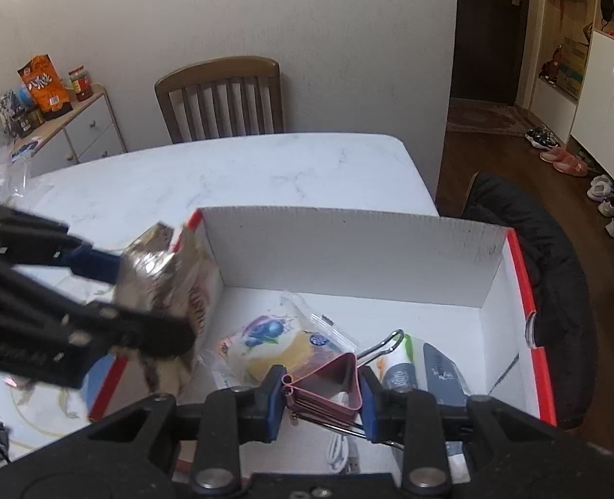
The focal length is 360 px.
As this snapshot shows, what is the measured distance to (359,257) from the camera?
322 millimetres

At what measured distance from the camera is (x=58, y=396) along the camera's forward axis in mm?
297

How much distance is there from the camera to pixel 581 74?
5.308 feet

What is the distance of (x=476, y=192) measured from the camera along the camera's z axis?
0.49m

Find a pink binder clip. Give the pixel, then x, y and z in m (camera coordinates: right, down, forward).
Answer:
(330, 385), at (0.009, 0.051, 0.128)

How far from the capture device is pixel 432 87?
1.14 m

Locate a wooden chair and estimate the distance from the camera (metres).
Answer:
(218, 98), 1.199 metres

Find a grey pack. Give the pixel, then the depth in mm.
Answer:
[442,370], 246 mm

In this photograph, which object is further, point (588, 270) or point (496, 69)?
point (496, 69)

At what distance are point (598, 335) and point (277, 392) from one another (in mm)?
1490

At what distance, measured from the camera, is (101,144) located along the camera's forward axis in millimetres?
1165

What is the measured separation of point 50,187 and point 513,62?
10.125 feet

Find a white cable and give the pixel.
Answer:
[340, 452]

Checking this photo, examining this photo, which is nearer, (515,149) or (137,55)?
(137,55)

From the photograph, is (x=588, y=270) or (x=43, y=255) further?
(x=588, y=270)

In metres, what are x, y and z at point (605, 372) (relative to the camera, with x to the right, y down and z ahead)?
(1.078, 0.409, 0.920)

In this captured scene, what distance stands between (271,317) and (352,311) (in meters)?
0.10

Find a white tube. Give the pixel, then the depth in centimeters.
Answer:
(398,365), 23.1 centimeters

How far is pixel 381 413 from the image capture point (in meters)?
0.09

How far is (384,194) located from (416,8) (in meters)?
0.88

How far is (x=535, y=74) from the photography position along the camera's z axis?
2.18 metres

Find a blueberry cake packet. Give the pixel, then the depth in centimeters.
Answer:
(272, 340), 25.8 centimeters

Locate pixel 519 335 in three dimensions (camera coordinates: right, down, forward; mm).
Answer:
(146, 55, 212)
